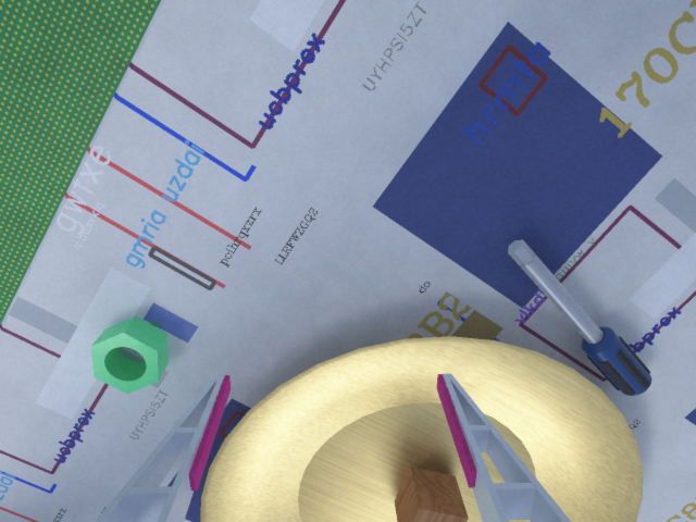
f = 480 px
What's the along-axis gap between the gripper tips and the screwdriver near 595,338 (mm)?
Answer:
I'd say 91 millimeters.
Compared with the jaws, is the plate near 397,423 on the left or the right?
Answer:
From what I can see, right.
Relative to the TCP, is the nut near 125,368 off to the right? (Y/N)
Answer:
N
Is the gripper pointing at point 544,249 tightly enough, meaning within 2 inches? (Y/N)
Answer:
N
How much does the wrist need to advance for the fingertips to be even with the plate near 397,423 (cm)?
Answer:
Roughly 10.1 centimeters ahead of the tips.
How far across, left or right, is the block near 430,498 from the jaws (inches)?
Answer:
About 2.1 inches to the right, I think.
